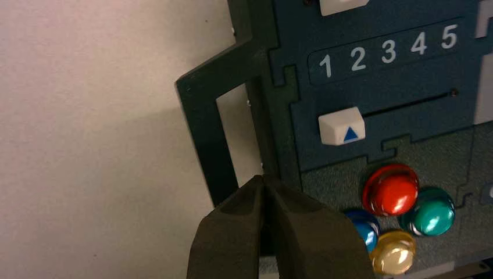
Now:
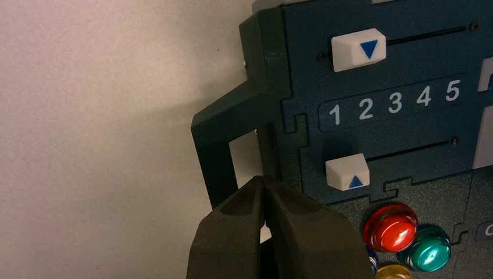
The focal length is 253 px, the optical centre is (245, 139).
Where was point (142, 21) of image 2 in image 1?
out of view
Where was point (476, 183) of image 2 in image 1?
[476, 141]
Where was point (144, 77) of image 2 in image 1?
[134, 52]
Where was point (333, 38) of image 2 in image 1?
out of view
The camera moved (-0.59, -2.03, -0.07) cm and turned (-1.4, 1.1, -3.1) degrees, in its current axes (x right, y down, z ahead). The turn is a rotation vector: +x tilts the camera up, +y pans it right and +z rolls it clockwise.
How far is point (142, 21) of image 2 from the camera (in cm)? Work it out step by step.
Match in image 1: out of view, so can't triangulate
Depth ≈ 12.2 cm
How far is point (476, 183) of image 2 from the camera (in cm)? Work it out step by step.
Match in image 1: (476, 141)
Lens distortion: small
Corrected for the turn = (476, 141) rotated by (1.4, -1.1, 3.1) degrees = (467, 147)
Shift in y = 147 − 183 = -36 px
Pixels from centre = 147 − 139 = 8 px
Depth = (focal length × move down − pixels from centre × move ahead) ÷ shift = (253 × (-2.03) − 8 × (-0.07)) ÷ (-36) = (-513.59 − (-0.56)) ÷ (-36) = -513.03 ÷ (-36) = 14.3 cm
